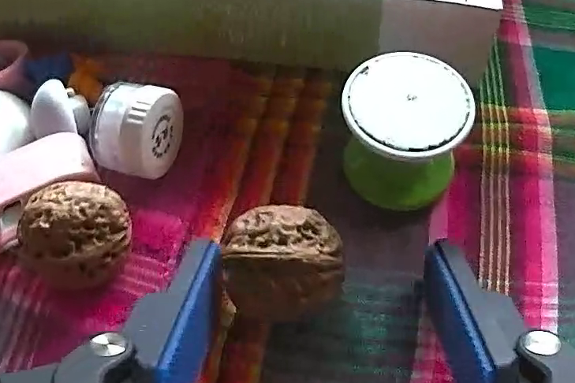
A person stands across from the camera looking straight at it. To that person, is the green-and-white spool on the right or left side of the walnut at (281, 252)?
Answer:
left
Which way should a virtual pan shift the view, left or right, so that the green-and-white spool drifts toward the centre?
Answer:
right
